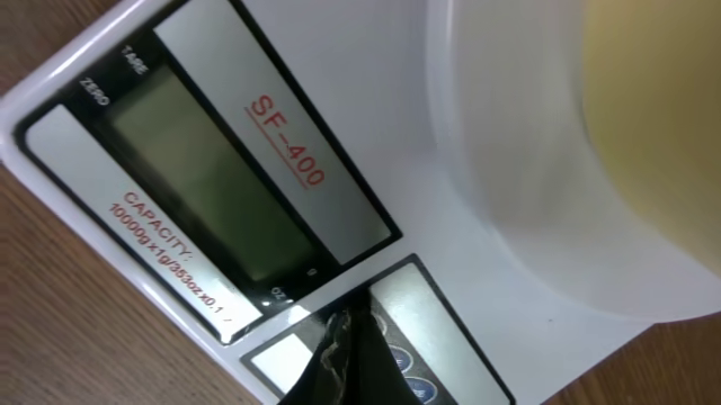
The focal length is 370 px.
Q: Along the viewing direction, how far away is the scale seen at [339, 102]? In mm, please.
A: 80 mm
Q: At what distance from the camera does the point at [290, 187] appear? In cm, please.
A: 8.5 cm
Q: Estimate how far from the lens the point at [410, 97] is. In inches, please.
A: 3.2 in
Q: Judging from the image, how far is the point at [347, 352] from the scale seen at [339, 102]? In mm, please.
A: 52 mm
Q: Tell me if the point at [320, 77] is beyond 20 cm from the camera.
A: no
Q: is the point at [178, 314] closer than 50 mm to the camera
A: no
